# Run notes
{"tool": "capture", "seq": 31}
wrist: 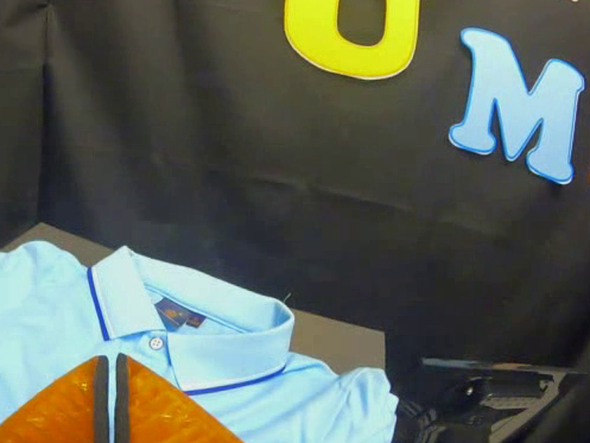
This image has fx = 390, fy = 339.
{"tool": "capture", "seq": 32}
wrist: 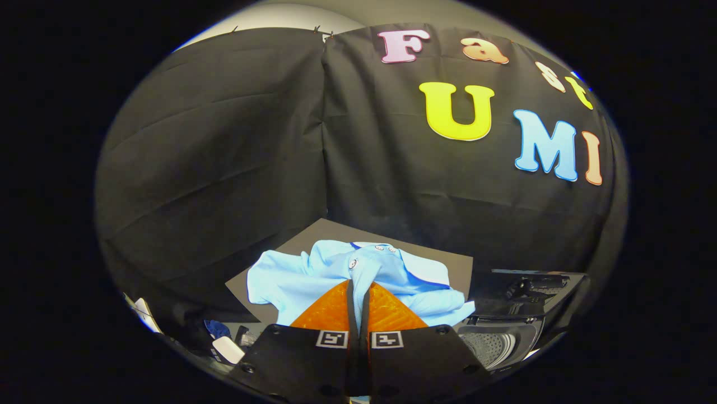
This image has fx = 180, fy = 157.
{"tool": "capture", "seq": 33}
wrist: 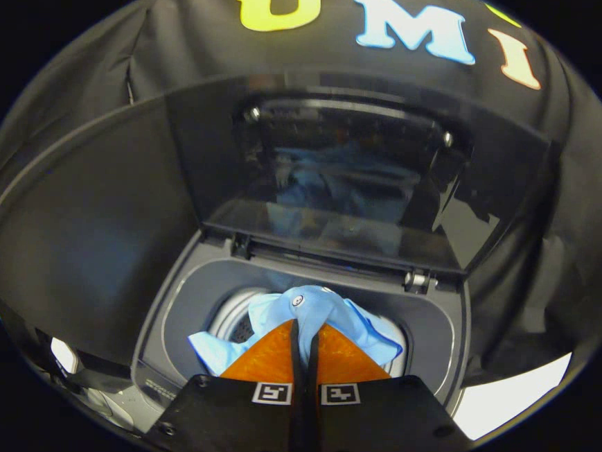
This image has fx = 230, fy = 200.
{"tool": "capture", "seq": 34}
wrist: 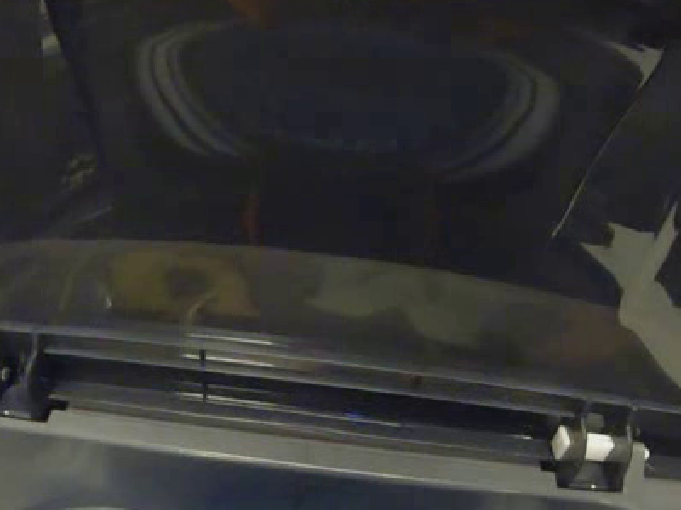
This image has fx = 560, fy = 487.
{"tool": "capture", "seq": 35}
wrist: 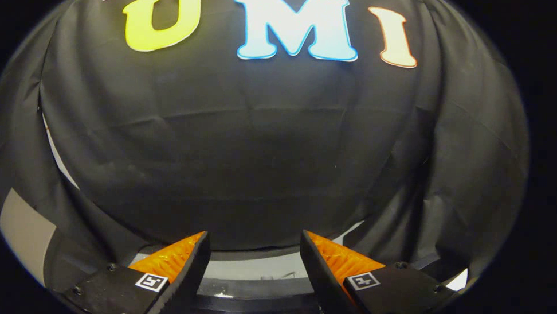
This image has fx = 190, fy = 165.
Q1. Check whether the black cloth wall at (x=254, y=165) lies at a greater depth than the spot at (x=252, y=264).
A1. nope

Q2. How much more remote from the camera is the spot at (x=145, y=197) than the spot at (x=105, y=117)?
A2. 18.8 cm

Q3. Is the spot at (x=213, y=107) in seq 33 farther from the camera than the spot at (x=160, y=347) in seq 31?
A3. nope

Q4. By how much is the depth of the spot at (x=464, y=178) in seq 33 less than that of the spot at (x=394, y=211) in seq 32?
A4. 75.4 cm

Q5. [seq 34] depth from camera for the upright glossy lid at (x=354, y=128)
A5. 15.4 cm

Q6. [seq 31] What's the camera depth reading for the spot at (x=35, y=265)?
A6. 27.4 cm

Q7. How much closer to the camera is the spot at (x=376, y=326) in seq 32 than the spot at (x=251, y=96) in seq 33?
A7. 9.1 cm

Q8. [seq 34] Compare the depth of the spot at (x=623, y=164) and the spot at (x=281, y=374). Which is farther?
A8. the spot at (x=281, y=374)

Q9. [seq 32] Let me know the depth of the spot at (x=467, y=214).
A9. 76.9 cm

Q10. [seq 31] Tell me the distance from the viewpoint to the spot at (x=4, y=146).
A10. 63.1 cm

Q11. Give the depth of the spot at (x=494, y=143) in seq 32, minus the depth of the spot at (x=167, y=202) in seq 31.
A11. -26.1 cm

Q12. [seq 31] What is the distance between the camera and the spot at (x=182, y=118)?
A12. 77.9 cm

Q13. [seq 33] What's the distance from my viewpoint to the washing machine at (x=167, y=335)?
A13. 21.2 cm

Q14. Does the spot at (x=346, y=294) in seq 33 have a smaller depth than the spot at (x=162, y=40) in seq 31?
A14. yep

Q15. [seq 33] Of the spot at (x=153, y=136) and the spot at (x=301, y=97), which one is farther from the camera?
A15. the spot at (x=153, y=136)

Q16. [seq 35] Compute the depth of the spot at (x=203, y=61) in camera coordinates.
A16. 46.8 cm

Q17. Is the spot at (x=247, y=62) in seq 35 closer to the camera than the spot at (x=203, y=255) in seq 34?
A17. nope

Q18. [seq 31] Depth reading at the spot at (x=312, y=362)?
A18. 28.1 cm

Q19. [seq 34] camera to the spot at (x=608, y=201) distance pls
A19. 15.9 cm

